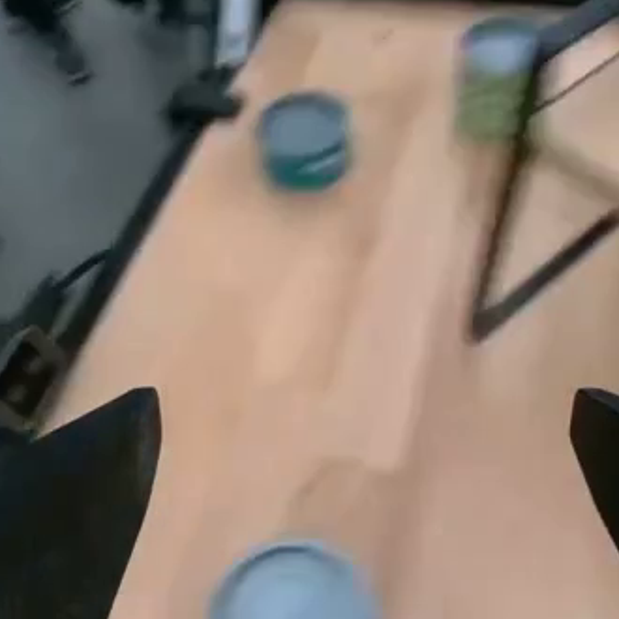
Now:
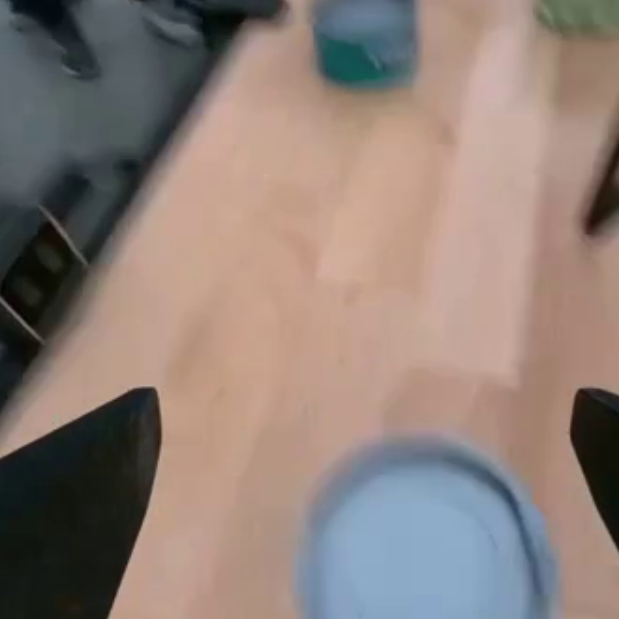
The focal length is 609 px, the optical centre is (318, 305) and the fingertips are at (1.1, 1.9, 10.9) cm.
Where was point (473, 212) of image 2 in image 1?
[382, 315]
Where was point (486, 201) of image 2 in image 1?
[393, 305]
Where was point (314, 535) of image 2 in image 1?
out of view
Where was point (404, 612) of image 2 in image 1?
out of view
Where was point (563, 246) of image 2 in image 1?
[449, 352]
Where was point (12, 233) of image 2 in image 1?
[1, 347]
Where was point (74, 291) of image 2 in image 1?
[58, 386]
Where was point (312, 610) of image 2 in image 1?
out of view
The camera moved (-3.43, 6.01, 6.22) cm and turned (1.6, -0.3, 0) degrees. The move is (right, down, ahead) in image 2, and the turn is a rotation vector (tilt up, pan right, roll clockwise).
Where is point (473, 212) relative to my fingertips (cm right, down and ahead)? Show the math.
Same point in image 1: (382, 315)
Lens distortion: small
Without the rotation = (382, 315) rotated by (-1.6, 0.3, 0) degrees = (385, 332)
Shift in y = 332 − 212 = 120 px
Pixels from centre = 332 − 305 = 27 px
Depth = (focal length × move down − pixels from centre × move ahead) / shift = (609 × 6.01 − 27 × 6.22) / 120 = (3660.09 − 167.94) / 120 = 3492.15 / 120 = 29.1 cm
Right of the camera = (x − centre x) × depth / focal length = (473 − 318) × 29.1 / 609 = 7.4 cm
Down from the camera = (y − centre y) × depth / focal length = (212 − 305) × 29.1 / 609 = -4.4 cm
From the fingertips = (right, down, depth) − fingertips = (7.4, -4.4, 29.1) − (1.1, 1.9, 10.9) = (6.3, -6.3, 18.2) cm
Between the fingers? no
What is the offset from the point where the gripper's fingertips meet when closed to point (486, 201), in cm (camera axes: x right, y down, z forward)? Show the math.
Same point in image 1: (393, 305)
Lens distortion: small
Without the rotation = (393, 305) rotated by (-1.6, 0.3, 0) degrees = (396, 322)
Shift in y = 322 − 201 = 121 px
Pixels from centre = 322 − 305 = 17 px
Depth = (focal length × move down − pixels from centre × move ahead) / shift = (609 × 6.01 − 17 × 6.22) / 121 = (3660.09 − 105.74) / 121 = 3554.35 / 121 = 29.4 cm
Right of the camera = (x − centre x) × depth / focal length = (486 − 318) × 29.4 / 609 = 8.1 cm
Down from the camera = (y − centre y) × depth / focal length = (201 − 305) × 29.4 / 609 = -5.0 cm
From the fingertips = (right, down, depth) − fingertips = (8.1, -5.0, 29.4) − (1.1, 1.9, 10.9) = (7.0, -6.9, 18.5) cm
Between the fingers? no
